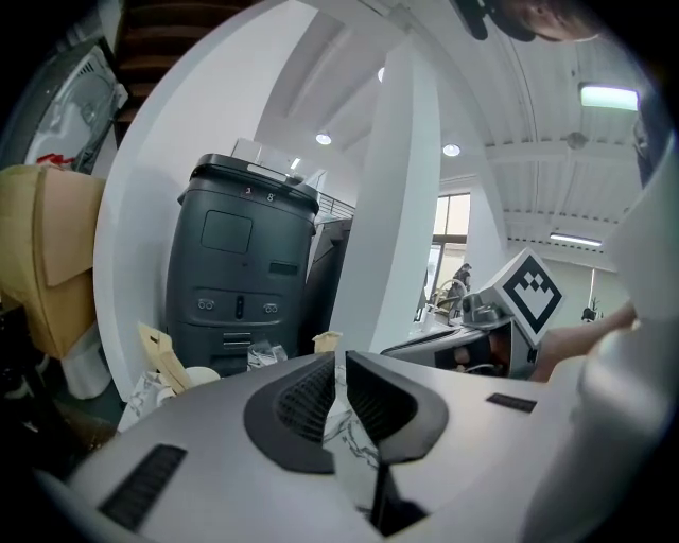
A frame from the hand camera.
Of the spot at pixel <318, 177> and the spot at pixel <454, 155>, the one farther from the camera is the spot at pixel <318, 177>.
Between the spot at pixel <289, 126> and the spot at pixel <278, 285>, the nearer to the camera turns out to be the spot at pixel <278, 285>.
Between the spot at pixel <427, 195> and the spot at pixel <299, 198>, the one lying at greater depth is the spot at pixel <299, 198>.
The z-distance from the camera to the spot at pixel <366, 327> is 47.5 centimeters.
